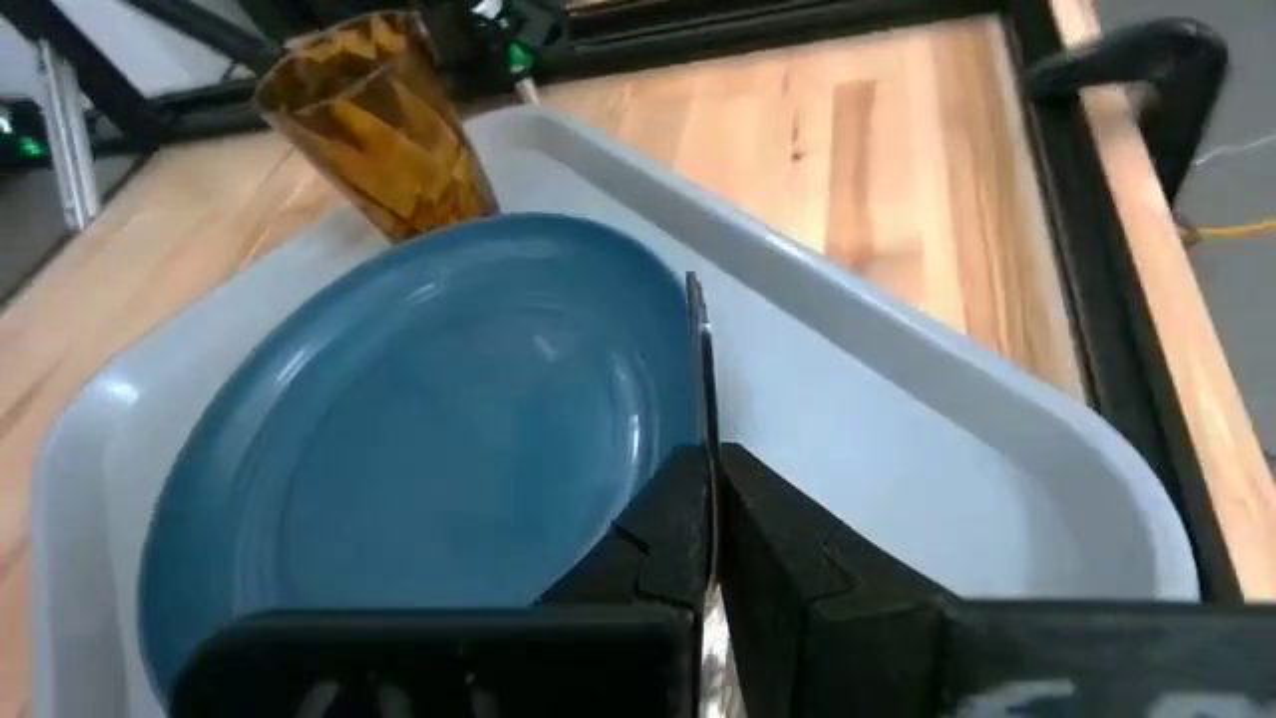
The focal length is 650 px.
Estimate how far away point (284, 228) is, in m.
0.46
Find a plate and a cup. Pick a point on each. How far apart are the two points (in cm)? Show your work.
Plate: pixel (441, 427), depth ≈ 29.2 cm
Cup: pixel (351, 96), depth ≈ 29.5 cm
Offset across the image ≈ 15.8 cm
Depth offset = 29.5 - 29.2 = 0.3 cm
Straight-line distance = sqrt(offset across the image^2 + depth offset^2) = sqrt(15.8^2 + 0.3^2) = 15.8 cm
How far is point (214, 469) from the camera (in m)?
0.29
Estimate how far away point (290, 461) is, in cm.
30.1
